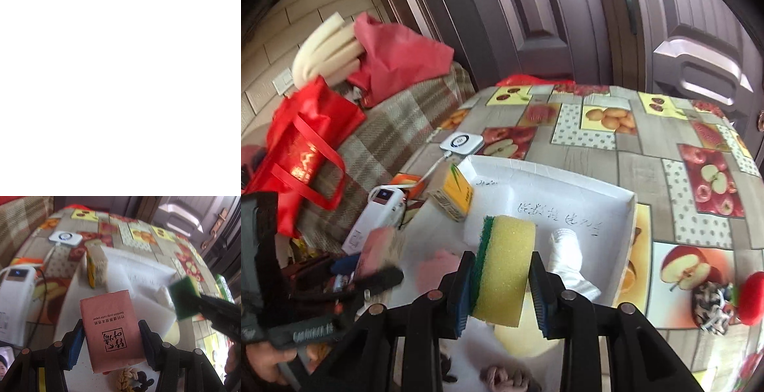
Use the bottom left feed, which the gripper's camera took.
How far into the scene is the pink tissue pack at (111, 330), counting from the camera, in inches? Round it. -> 4 inches
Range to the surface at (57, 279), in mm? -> 225 millimetres
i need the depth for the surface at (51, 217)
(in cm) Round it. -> 35 centimetres
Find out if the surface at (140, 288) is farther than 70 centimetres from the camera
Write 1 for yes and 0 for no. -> 0
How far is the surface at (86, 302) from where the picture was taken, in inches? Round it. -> 4 inches
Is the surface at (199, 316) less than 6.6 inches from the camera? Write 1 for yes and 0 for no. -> 0
